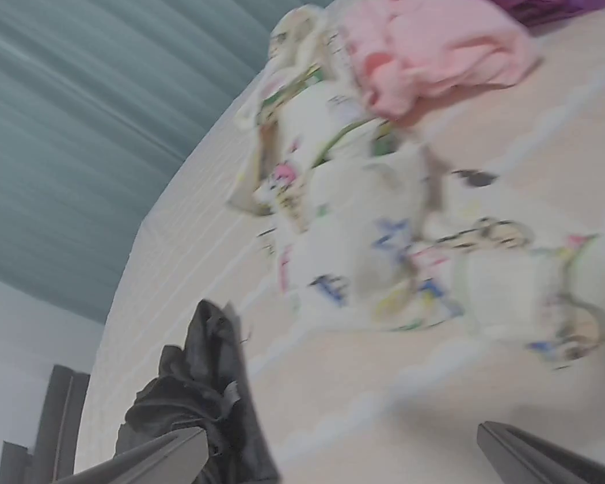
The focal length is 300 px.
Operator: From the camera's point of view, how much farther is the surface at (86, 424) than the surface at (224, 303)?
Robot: 31.4 cm
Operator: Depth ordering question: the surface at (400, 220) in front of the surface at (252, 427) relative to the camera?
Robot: Yes
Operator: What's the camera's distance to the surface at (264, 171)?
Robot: 22.4 cm
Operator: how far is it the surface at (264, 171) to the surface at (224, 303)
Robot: 17.2 cm
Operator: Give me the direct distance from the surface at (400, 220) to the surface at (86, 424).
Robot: 97.3 cm
